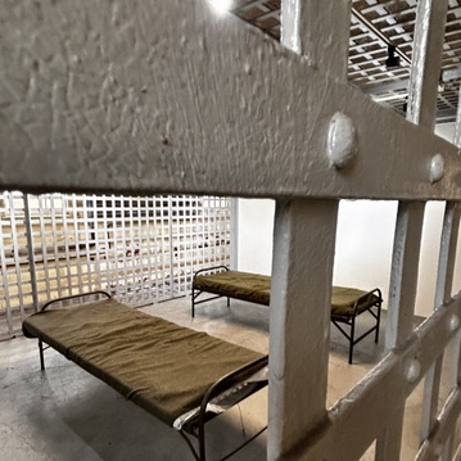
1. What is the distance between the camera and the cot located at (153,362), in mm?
1942 millimetres.
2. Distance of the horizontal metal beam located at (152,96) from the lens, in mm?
354 millimetres.
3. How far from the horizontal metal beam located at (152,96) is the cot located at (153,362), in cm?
174.7 centimetres.
